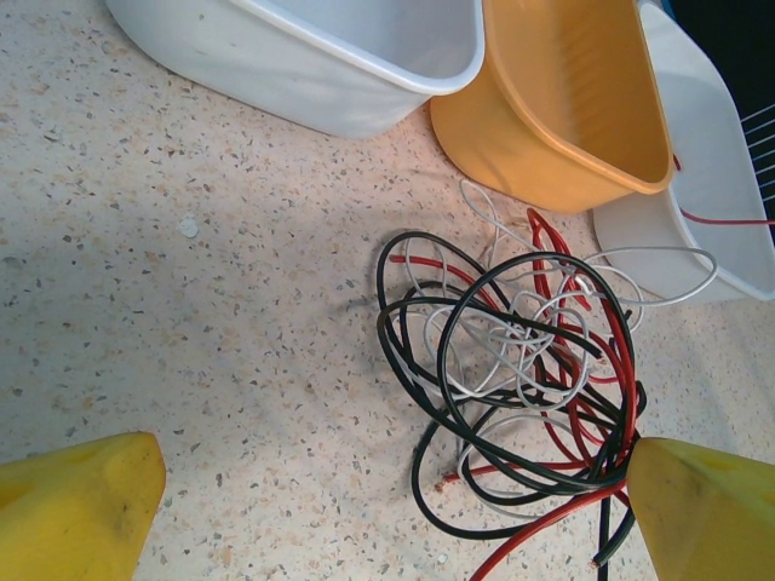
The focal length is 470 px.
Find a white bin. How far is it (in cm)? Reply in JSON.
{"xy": [343, 67], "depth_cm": 17.5}
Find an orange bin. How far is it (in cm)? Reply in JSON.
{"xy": [577, 154], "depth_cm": 23.1}
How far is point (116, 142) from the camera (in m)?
0.176
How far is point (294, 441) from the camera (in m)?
0.182
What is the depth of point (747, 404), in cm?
41.8
